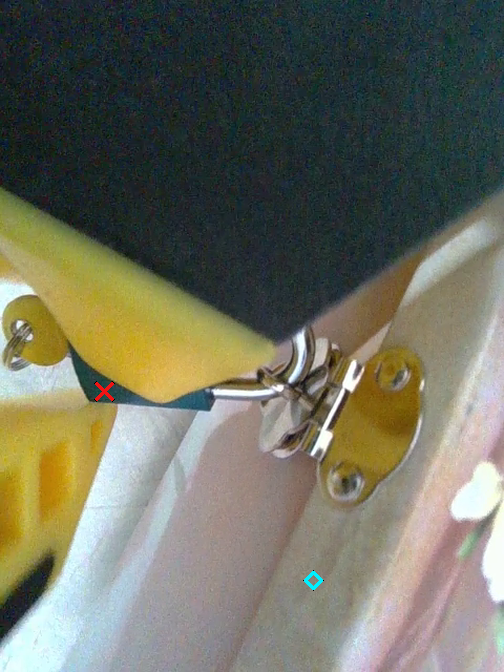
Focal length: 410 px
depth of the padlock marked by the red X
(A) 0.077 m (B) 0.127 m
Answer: A
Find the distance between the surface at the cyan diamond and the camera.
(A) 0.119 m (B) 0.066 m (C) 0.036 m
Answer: B
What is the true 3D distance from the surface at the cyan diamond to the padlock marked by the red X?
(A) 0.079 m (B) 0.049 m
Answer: B
